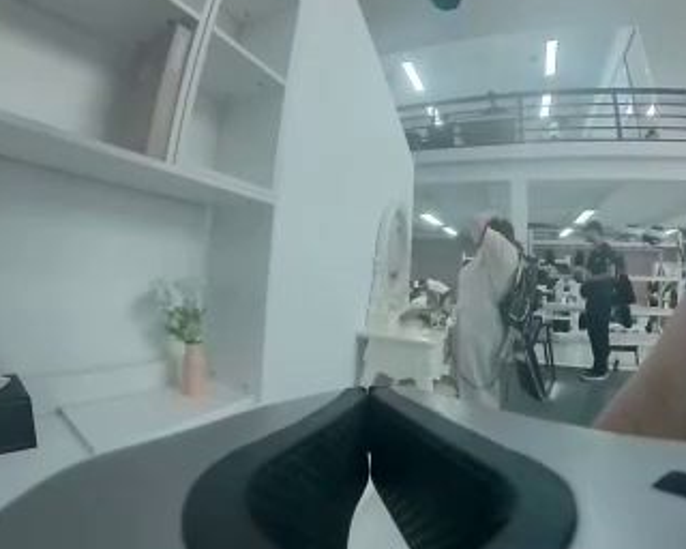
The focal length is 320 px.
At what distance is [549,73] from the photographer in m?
4.03

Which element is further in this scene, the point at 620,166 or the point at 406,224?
the point at 620,166

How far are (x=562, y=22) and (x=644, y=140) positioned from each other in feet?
7.03

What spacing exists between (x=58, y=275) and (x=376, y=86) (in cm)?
212.8

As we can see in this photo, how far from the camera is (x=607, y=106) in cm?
352.8

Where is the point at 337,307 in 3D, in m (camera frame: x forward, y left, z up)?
(1.681, 0.028, -0.173)

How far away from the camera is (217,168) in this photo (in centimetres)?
88.2

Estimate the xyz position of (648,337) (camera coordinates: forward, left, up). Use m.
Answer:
(3.355, -4.066, -0.985)

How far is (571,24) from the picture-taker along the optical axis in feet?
10.76

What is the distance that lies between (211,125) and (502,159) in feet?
14.15

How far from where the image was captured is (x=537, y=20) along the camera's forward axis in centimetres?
349.6

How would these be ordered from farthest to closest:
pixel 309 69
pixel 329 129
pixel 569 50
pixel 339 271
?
pixel 569 50, pixel 339 271, pixel 329 129, pixel 309 69

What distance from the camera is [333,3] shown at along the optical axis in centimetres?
140.5

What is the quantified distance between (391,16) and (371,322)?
5.18 metres

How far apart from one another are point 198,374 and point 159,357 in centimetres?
12.5

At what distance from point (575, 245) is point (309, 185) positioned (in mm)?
4316

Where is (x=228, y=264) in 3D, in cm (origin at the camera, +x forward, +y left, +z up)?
(86.5, 31.4, 2.3)

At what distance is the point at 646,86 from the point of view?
3357 millimetres

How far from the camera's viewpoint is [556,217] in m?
4.58

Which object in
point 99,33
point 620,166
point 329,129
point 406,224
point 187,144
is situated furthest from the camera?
point 620,166

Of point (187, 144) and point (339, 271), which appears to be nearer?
point (187, 144)

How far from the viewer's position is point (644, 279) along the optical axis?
3.40 meters

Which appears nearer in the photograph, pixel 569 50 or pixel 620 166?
pixel 620 166
